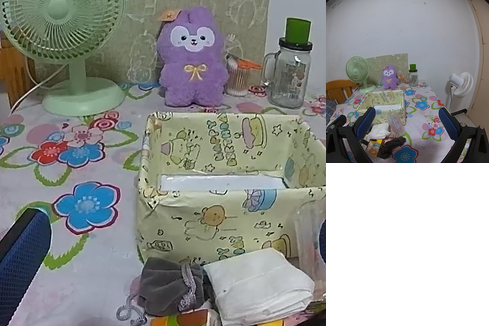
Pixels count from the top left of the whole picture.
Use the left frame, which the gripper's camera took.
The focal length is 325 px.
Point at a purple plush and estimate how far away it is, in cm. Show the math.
Location: (194, 56)
Endpoints: (160, 58), (223, 56)
Size in the image = sqrt((223 - 160)**2 + (58 - 56)**2) = 63 px
Actual size ~ 12.8 cm
Depth = focal length * actual size / size in the image = 325 * 12.8 / 63 = 66.0 cm
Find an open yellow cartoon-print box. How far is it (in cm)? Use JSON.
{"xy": [241, 178], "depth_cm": 42.1}
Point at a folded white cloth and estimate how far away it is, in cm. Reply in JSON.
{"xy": [257, 286], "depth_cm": 22.4}
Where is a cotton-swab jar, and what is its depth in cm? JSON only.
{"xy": [241, 78], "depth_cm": 69.8}
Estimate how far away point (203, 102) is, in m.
0.650
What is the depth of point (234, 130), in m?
0.399
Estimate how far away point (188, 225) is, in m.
0.267
